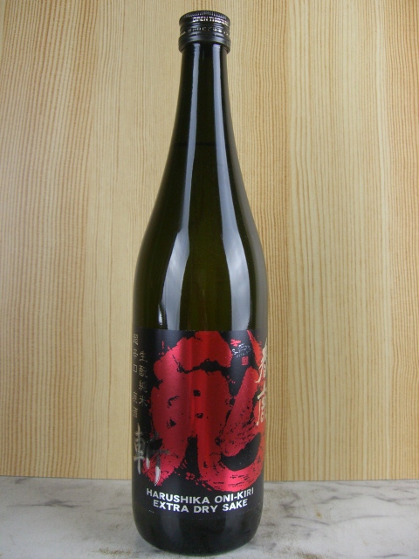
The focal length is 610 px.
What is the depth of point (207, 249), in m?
0.314
